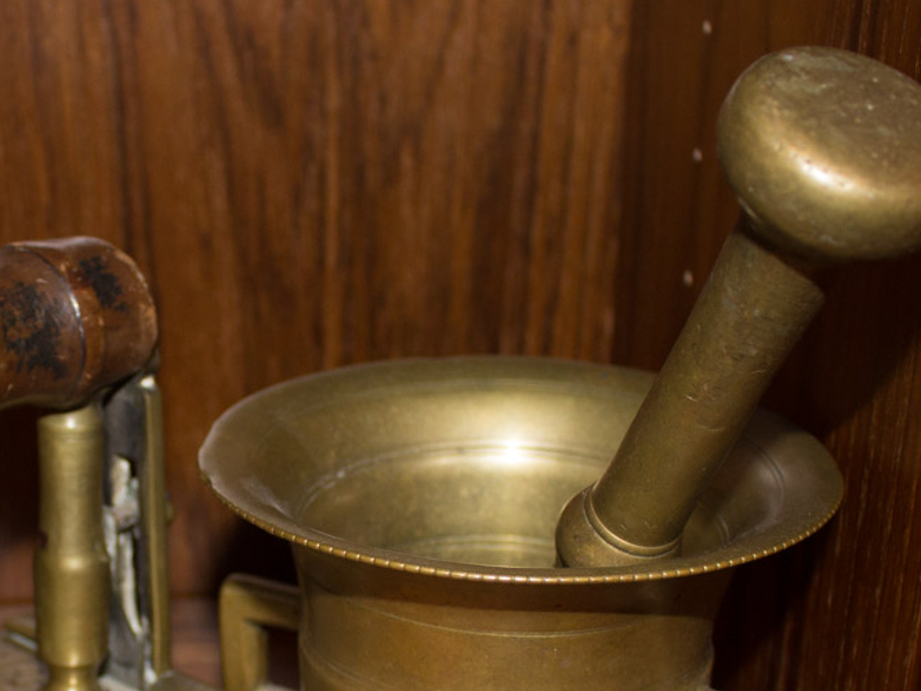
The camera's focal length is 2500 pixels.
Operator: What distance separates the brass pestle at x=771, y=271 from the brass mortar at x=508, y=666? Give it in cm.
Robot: 9.9
